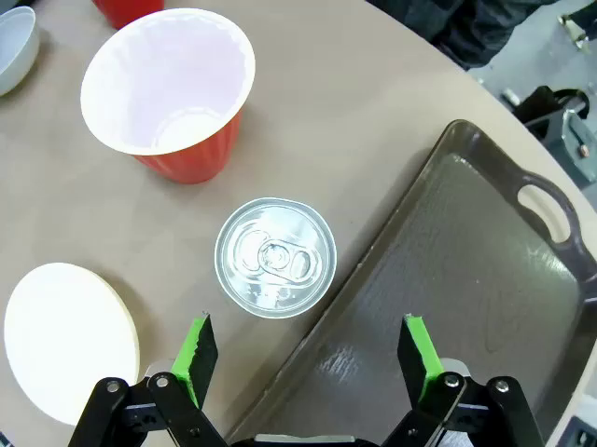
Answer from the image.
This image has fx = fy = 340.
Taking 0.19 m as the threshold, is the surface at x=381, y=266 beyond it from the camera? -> Yes.
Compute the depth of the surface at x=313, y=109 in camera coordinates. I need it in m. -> ~0.277 m.
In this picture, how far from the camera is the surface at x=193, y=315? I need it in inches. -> ~9.4 in.
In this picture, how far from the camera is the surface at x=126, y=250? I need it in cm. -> ~23.8 cm.
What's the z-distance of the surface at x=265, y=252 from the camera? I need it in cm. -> ~13.8 cm.
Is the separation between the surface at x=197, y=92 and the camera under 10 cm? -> No.
